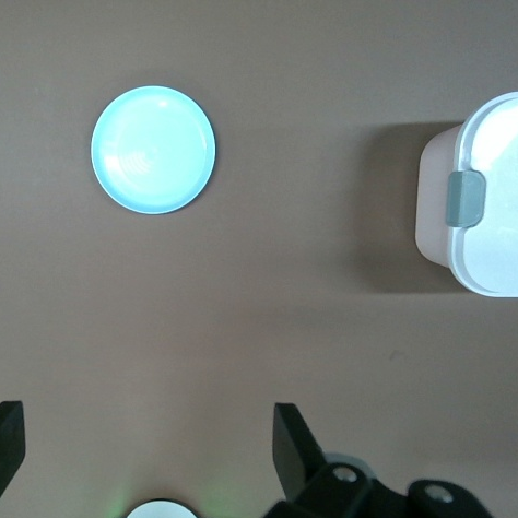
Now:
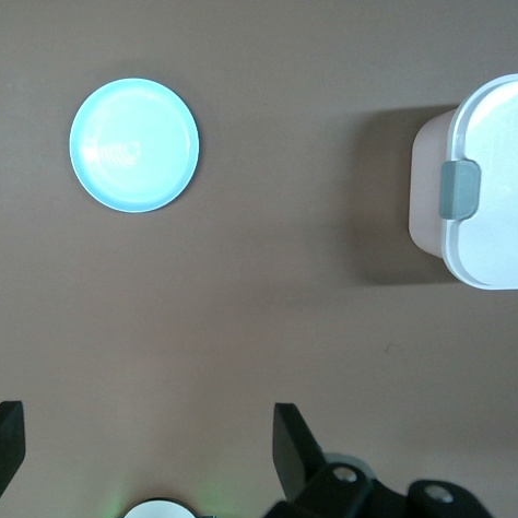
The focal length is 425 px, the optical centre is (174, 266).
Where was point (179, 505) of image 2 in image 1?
[182, 506]
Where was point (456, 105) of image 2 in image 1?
[462, 120]
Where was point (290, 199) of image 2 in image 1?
[300, 206]
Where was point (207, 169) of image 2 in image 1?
[222, 175]
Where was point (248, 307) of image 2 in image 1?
[257, 310]
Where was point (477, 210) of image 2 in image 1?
[482, 218]
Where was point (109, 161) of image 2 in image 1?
[128, 164]
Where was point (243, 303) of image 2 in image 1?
[252, 306]
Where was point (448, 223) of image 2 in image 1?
[454, 231]
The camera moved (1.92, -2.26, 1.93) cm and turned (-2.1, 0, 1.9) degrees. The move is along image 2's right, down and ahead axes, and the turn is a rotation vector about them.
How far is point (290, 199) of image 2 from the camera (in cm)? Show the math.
Same point in image 1: (300, 206)
Lens distortion: small
With the camera's turn undone = (300, 206) rotated by (2.1, 0, -1.9) degrees = (298, 186)
Disparity in y = 186 - 199 = -13 px
Pixels from centre = 186 - 266 = -80 px
Depth = (focal length * move down - pixels from centre * move ahead) / disparity = (425 * (-2.26) - (-80) * 1.93) / (-13) = (-960.5 - (-154.4)) / (-13) = -806.1 / (-13) = 62.0 cm
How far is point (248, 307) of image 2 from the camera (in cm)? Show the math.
Same point in image 1: (257, 310)
Lens distortion: small
With the camera's turn undone = (257, 310) rotated by (2.1, 0, -1.9) degrees = (258, 292)
Disparity in y = 292 - 307 = -15 px
Pixels from centre = 292 - 266 = 26 px
Depth = (focal length * move down - pixels from centre * move ahead) / disparity = (425 * (-2.26) - 26 * 1.93) / (-15) = (-960.5 - 50.18) / (-15) = -1010.68 / (-15) = 67.4 cm
